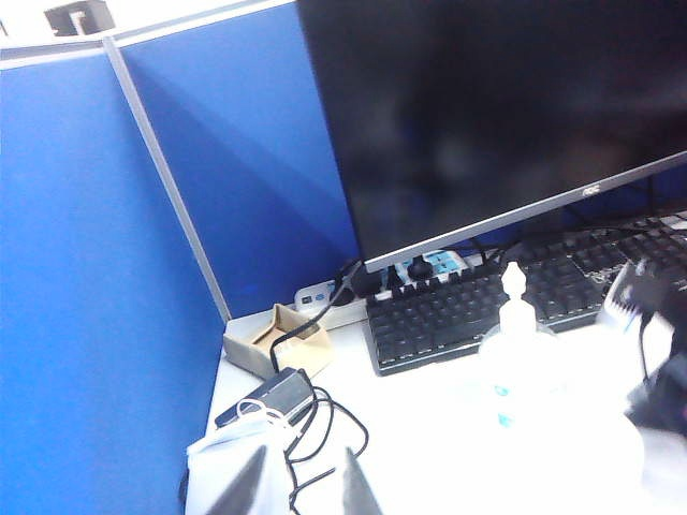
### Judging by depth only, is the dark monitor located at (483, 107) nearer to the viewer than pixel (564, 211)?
Yes

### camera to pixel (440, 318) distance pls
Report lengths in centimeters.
63.8 centimeters

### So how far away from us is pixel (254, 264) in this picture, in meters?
0.792 meters

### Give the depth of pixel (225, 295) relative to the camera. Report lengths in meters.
0.811 meters

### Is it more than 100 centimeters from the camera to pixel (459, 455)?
No

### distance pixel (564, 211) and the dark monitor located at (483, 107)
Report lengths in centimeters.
27.1 centimeters

